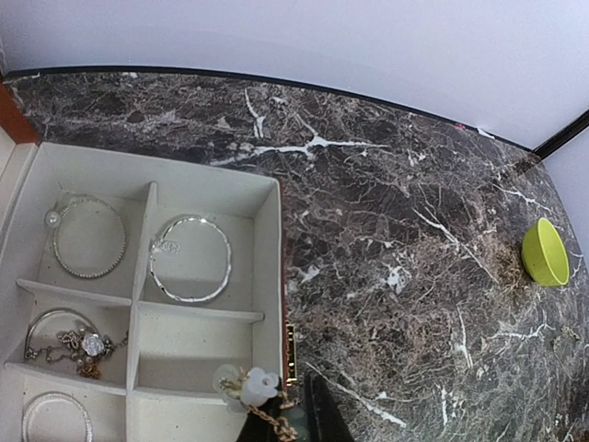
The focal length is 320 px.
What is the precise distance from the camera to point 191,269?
0.720ft

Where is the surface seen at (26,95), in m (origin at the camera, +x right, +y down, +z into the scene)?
(-0.264, -0.128, 0.225)

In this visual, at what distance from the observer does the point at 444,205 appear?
1.220 ft

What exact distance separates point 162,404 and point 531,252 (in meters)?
0.495

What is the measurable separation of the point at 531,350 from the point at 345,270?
1.094 ft

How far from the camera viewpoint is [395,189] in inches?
13.59

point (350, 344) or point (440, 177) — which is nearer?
point (350, 344)

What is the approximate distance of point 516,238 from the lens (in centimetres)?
42.1

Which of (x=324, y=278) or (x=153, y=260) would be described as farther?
(x=324, y=278)

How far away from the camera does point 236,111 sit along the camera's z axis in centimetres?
30.8

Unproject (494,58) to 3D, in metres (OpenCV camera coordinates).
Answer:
(0.333, -0.262, 0.383)

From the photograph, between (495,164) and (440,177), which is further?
(495,164)

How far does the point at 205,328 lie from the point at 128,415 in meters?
0.083

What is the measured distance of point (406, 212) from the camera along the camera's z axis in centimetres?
33.6

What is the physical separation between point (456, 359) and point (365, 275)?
142mm

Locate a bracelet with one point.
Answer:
(55, 416)

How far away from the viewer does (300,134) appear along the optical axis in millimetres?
326

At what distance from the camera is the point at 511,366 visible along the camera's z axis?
304mm
